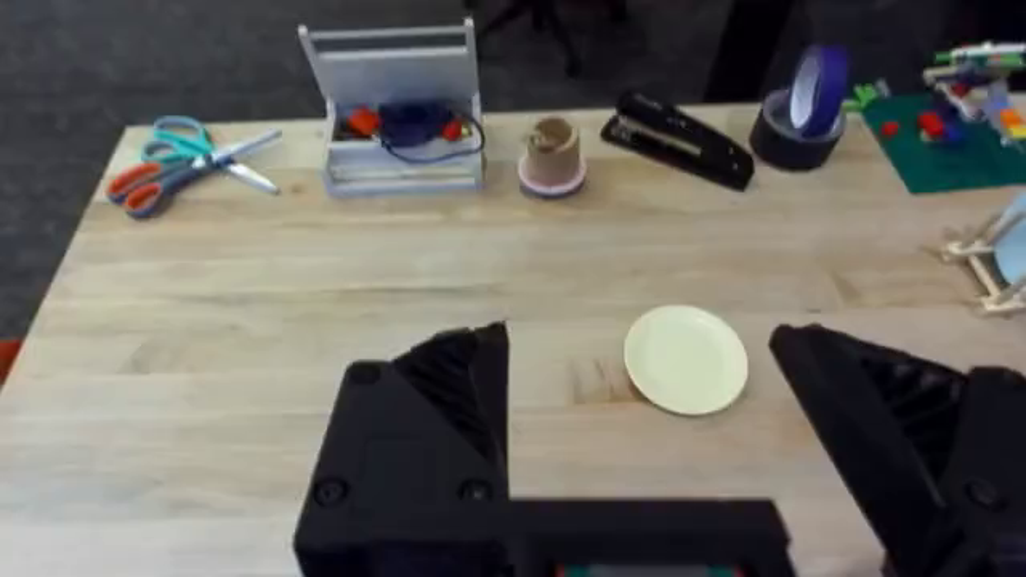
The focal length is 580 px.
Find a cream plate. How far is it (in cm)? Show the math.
Pixel: (688, 361)
Edges: (624, 360), (747, 360)
Span in pixels = 747 - 624 = 123 px
True span ≈ 11.5 cm
Distance from the camera = focal length × true span / span in pixels = 580 × 11.5 / 123 = 54.2 cm
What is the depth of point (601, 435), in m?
0.52
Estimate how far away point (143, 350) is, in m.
0.58
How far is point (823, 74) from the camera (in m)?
0.60
